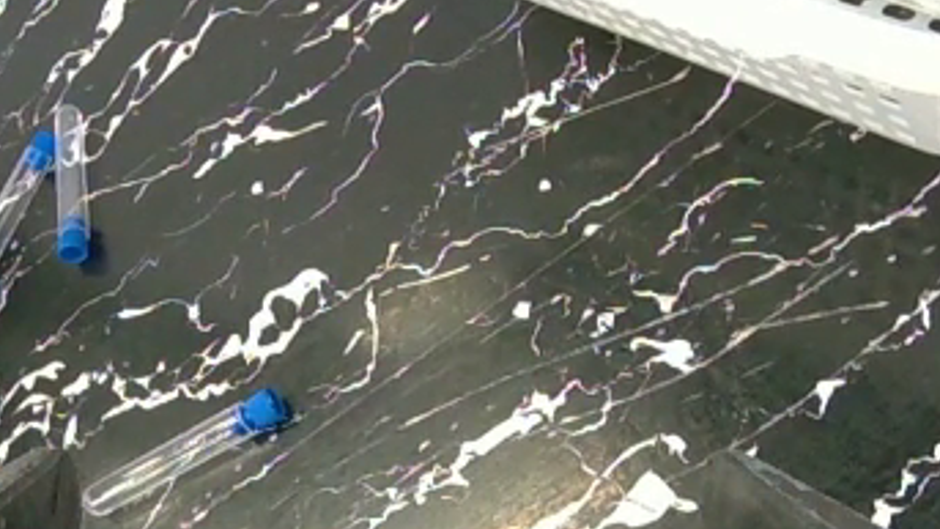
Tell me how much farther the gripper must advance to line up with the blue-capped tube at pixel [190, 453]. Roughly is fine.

Something like 14 cm.

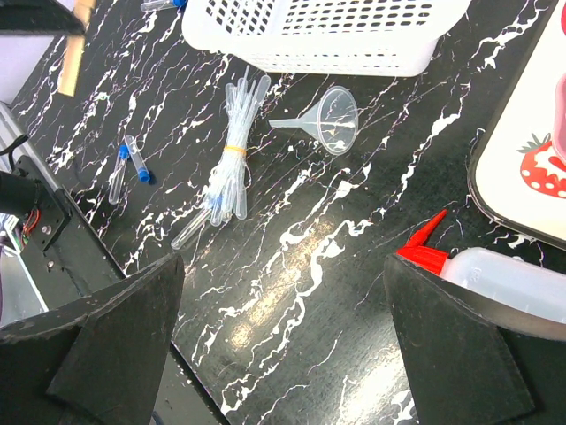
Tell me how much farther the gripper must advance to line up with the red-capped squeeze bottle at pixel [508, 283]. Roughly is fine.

Something like 3 cm.

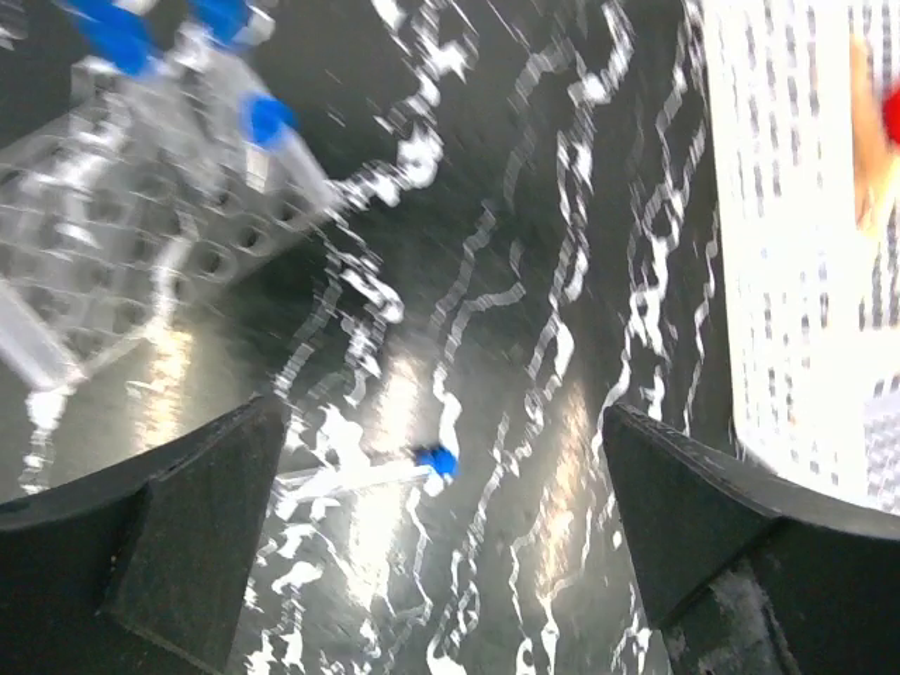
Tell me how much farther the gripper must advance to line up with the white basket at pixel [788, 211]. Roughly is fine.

Something like 15 cm.

